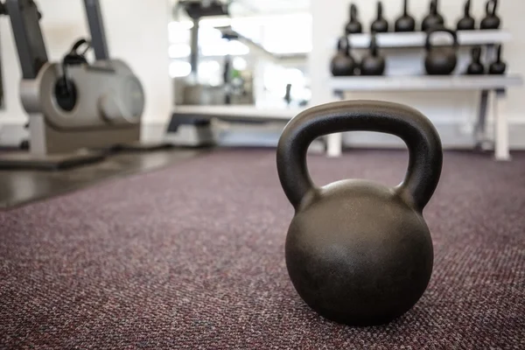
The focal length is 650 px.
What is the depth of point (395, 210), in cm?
77.5
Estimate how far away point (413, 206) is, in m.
0.791
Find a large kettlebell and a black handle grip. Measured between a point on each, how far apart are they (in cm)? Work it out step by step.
Large kettlebell: at (360, 218), depth ≈ 76.9 cm
Black handle grip: at (361, 122), depth ≈ 77.5 cm
Gap in the image plane ≈ 11.4 cm
Depth gap = 77.5 − 76.9 = 0.6 cm
Straight-line distance = √(gap in the image plane² + depth gap²) = √(11.4² + 0.6²) = 11.4 cm
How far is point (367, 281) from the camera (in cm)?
75.8
